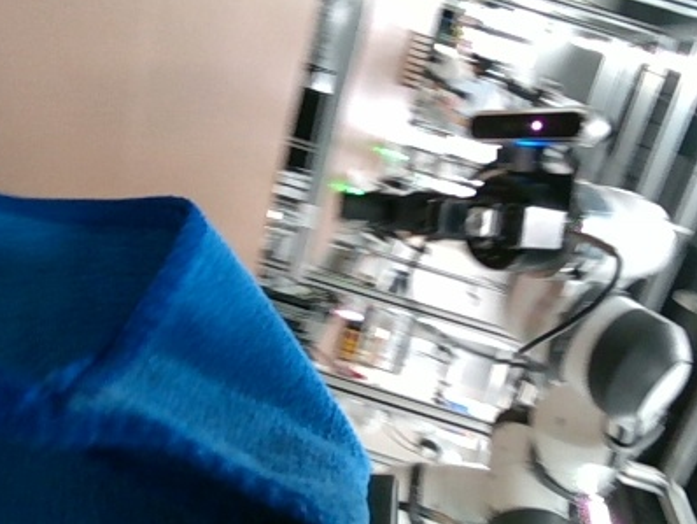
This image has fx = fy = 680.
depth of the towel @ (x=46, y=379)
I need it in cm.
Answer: Estimated at 13.7cm.
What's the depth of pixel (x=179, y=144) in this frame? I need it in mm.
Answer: It's 988mm away.
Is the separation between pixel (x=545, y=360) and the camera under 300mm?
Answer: No
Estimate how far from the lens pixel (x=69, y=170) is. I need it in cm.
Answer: 72.7cm from the camera.
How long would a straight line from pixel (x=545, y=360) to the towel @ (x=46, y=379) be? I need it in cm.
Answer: ~51.3cm
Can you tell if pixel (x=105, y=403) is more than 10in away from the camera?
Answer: No
